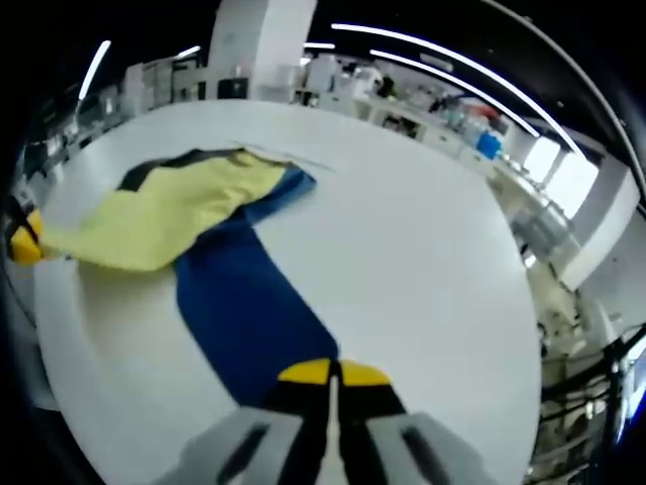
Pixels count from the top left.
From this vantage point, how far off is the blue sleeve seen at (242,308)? 155 millimetres.
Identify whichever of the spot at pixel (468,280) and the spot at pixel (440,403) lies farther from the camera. The spot at pixel (468,280).
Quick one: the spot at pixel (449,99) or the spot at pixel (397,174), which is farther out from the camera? The spot at pixel (449,99).
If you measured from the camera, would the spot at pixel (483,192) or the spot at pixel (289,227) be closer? The spot at pixel (289,227).
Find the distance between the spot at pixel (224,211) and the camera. 230 millimetres.
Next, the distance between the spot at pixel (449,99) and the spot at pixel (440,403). 6395 millimetres.
